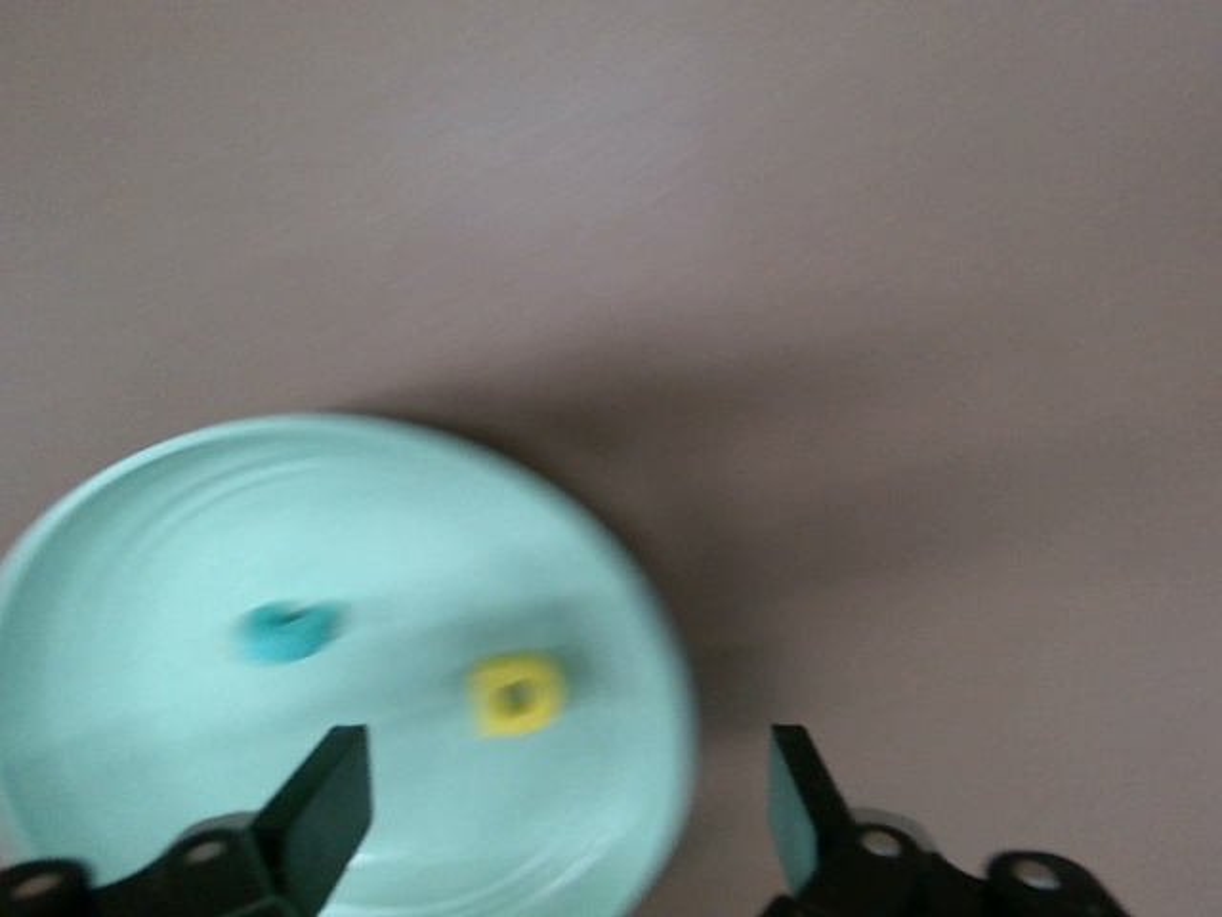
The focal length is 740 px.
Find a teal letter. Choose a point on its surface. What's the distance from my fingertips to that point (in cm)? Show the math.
Where the fingertips would meet: pixel (570, 746), depth ≈ 16.4 cm
Teal letter: pixel (289, 633), depth ≈ 21.8 cm
Forward = object depth - fingertip depth = 21.8 - 16.4 = 5.4 cm
Right of the fingertips ≈ -8.7 cm
Down from the fingertips ≈ -1.3 cm
Total distance = sqrt(forward^2 + right^2 + down^2) = sqrt(5.4^2 + (-8.7)^2 + (-1.3)^2) = 10.3 cm
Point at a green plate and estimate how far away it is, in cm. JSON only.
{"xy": [155, 554], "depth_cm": 21.2}
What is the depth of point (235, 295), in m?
0.203
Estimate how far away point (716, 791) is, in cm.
24.9
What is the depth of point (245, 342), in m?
0.206
